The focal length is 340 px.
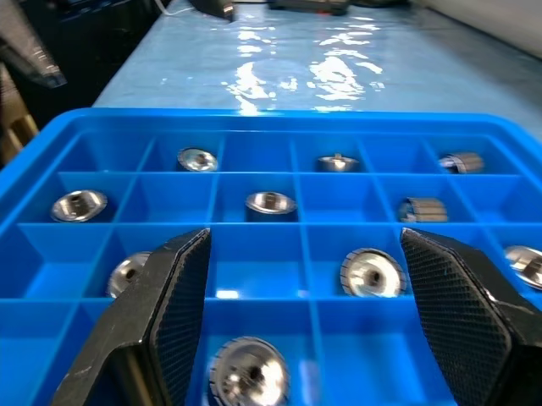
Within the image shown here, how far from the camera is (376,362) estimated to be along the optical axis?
0.525 feet

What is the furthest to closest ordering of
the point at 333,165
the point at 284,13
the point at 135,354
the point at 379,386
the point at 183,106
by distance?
1. the point at 284,13
2. the point at 183,106
3. the point at 333,165
4. the point at 379,386
5. the point at 135,354

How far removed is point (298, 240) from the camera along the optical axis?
197 millimetres

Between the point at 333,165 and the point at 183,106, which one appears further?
the point at 183,106

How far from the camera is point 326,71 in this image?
482 millimetres

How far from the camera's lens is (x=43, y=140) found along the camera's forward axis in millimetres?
224

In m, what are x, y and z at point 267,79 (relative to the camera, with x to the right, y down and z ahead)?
(-0.004, -0.173, 0.454)

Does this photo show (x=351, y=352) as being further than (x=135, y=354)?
Yes

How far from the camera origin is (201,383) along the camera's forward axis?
152mm

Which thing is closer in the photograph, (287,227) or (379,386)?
(379,386)

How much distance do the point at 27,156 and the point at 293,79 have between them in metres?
0.34

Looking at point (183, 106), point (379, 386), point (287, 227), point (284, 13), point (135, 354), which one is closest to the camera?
point (135, 354)

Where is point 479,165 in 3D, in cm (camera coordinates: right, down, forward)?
(15.8, -3.1, 25.1)

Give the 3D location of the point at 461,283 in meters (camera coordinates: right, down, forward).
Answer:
(0.042, 0.017, 0.073)

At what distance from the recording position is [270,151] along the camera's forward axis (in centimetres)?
26.5

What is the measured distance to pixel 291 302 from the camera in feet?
0.51

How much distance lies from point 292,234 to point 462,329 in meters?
0.13

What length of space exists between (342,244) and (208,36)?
1.825 ft

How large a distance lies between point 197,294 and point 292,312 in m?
0.09

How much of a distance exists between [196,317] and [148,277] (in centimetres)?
1.9

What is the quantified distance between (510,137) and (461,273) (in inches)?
9.16

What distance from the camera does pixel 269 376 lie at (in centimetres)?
14.2

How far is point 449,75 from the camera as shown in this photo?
0.49 m
